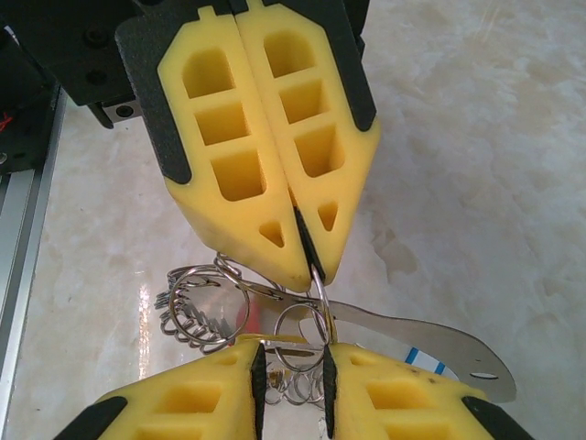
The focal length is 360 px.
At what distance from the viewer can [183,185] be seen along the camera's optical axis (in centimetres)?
7.7

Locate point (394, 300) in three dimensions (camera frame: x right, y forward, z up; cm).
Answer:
(7.2, 25.6, -5.4)

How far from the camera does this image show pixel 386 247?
278 mm

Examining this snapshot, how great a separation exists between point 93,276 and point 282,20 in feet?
0.86

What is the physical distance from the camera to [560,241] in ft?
0.90

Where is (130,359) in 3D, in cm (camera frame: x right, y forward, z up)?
(-11.0, 24.2, -9.2)

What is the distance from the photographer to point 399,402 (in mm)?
72

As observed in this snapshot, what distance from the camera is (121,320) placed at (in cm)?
25.7

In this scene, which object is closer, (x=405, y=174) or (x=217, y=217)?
(x=217, y=217)

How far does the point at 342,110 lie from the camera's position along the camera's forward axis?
0.08 meters

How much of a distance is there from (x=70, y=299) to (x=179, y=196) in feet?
0.81

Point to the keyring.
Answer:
(323,297)

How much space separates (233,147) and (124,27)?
3.4 cm

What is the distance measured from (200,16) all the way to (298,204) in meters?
0.05

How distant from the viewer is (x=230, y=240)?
0.264 ft

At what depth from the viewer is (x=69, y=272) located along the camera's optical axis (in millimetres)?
278

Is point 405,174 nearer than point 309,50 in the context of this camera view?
No

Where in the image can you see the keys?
[412, 333]

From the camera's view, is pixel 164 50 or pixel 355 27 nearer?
pixel 164 50
